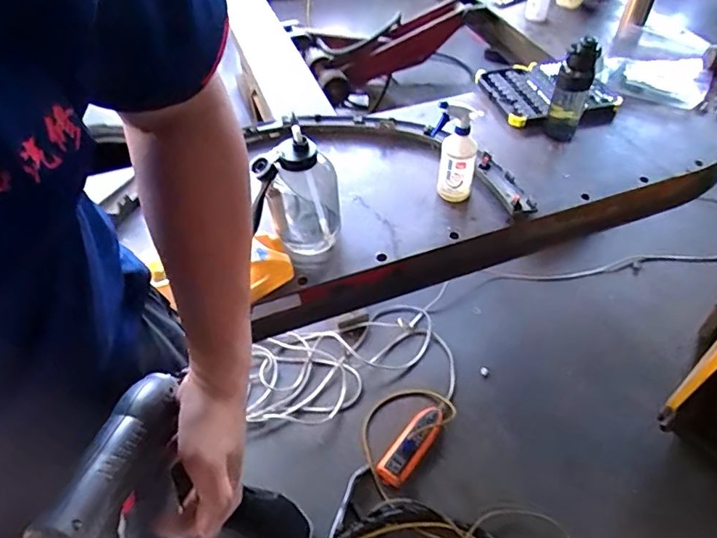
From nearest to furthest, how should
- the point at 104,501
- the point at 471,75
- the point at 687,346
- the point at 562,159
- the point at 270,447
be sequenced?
the point at 104,501 → the point at 562,159 → the point at 270,447 → the point at 687,346 → the point at 471,75

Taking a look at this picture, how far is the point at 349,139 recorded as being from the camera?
1.22 m

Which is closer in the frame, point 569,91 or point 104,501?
point 104,501

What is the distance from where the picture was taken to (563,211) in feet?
3.60

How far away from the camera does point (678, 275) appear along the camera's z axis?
1591 millimetres

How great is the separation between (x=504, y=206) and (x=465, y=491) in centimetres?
67.8

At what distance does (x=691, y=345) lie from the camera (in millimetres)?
1409

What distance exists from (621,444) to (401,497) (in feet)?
1.92

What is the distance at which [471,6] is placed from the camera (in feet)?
5.62

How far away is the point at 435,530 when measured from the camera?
1.13m

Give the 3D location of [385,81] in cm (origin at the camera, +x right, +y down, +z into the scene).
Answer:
(11.7, -80.9, 216.3)

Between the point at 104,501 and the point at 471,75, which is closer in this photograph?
the point at 104,501

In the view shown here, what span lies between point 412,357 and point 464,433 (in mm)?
259

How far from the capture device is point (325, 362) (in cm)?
141.5

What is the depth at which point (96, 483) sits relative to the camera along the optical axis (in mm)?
361

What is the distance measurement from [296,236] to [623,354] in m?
1.08

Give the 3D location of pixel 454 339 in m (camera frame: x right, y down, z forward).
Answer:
(0.282, 0.208, 1.466)

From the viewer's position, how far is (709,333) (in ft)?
4.56

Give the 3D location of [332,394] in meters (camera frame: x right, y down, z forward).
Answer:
(-0.070, 0.342, 1.368)

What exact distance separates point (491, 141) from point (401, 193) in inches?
10.62

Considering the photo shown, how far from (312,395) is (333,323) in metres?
0.22

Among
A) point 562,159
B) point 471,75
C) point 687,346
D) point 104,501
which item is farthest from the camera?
point 471,75
